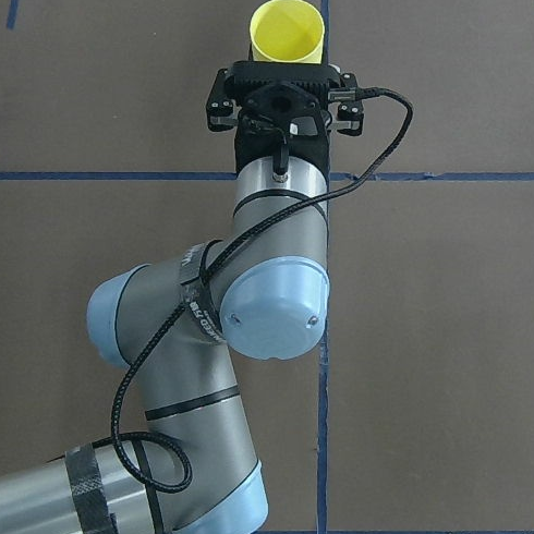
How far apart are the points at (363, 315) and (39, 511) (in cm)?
40.5
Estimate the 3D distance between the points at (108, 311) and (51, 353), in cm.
27.1
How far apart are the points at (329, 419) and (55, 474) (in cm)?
31.6
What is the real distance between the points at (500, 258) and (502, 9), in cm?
34.6
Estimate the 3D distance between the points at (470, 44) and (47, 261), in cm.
57.7
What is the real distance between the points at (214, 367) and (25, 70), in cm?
56.4
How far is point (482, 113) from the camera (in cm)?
93.1
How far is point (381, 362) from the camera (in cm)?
81.9
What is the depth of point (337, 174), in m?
0.897
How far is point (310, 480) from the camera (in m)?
0.776
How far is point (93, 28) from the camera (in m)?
0.969
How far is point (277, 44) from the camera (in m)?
0.736
